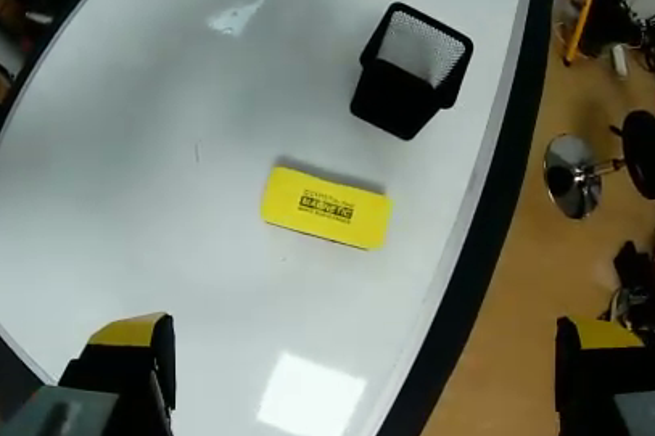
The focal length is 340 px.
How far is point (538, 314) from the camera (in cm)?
115.0
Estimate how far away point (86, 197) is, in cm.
26.8
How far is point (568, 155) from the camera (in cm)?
131.0
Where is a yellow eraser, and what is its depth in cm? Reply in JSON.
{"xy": [304, 203], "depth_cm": 28.3}
